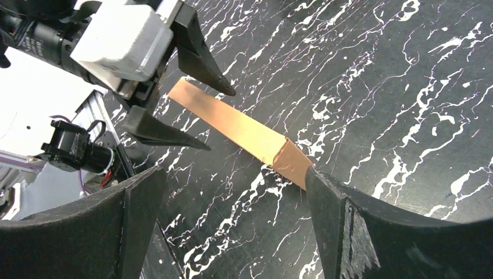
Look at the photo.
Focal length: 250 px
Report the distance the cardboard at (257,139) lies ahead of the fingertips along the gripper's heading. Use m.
0.08
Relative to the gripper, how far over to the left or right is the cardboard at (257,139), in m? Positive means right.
+0.02
